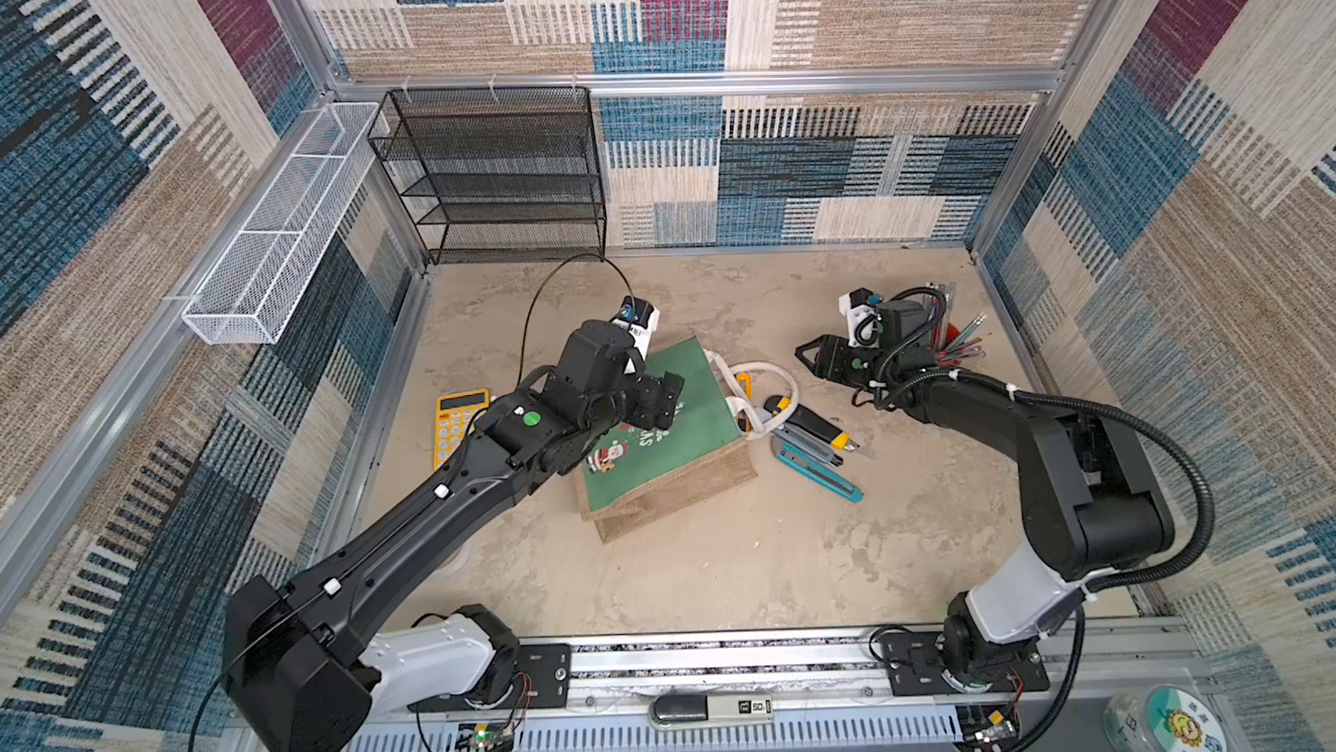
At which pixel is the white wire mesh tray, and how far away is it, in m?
(343, 138), 0.937 m
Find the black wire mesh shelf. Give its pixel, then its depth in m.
(480, 173), 1.114 m
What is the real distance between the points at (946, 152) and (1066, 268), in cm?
29.5
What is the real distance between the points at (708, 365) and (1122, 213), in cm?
65.4
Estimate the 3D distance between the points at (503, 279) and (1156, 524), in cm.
106.2
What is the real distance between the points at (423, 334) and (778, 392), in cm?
67.8
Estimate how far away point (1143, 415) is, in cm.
84.3
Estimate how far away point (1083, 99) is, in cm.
94.6
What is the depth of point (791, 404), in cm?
97.3
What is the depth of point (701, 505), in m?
0.896
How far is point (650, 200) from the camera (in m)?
1.178
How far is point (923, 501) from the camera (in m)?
0.895
